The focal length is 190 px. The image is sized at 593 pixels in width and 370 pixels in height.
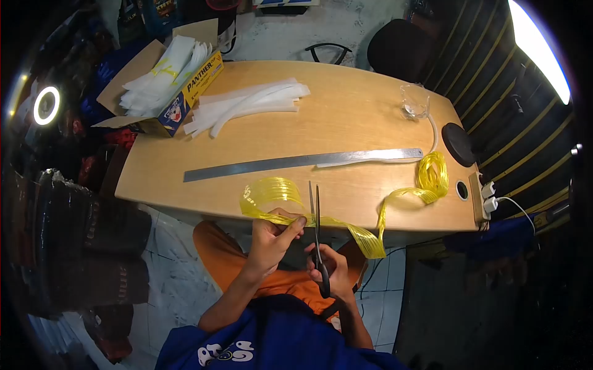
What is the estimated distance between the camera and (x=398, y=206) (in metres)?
0.393

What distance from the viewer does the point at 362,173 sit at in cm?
42.2

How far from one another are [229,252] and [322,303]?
13.83 inches

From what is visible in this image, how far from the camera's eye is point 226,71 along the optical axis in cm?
55.5

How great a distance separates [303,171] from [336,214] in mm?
119

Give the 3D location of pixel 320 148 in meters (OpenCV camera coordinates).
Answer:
(0.061, -0.106, 0.439)

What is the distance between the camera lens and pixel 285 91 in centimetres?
47.2

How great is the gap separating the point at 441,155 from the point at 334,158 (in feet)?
0.960

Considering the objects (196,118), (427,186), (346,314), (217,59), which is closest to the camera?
(346,314)

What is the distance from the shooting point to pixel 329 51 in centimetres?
108.5

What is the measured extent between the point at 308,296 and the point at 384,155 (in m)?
0.446

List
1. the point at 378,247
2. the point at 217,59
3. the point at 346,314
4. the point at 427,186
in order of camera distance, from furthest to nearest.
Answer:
the point at 217,59
the point at 427,186
the point at 346,314
the point at 378,247

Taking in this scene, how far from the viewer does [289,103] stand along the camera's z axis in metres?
0.478

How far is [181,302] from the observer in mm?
914

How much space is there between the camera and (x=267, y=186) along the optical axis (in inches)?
9.61

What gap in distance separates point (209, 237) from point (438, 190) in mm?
726

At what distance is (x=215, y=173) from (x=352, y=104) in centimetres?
42.5

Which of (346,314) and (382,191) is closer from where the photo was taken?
(346,314)

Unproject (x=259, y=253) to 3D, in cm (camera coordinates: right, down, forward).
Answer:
(-5.3, 9.1, 27.7)

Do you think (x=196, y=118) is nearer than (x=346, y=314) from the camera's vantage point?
No

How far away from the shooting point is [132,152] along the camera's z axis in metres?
0.433

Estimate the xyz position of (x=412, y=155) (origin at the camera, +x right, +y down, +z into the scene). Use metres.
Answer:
(0.324, -0.104, 0.442)
